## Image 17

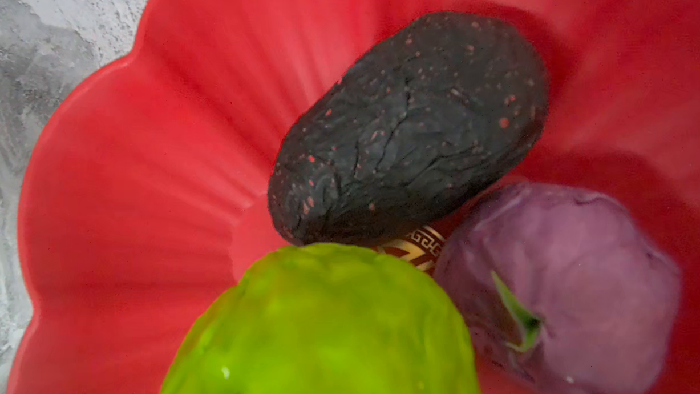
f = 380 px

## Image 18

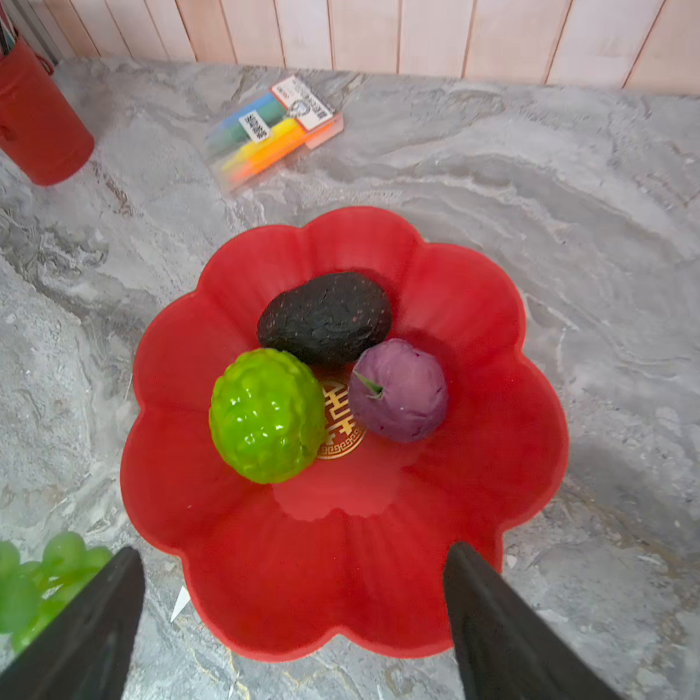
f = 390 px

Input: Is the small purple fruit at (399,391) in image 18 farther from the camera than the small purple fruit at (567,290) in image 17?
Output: Yes
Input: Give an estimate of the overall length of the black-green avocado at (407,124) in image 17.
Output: 8.6 centimetres
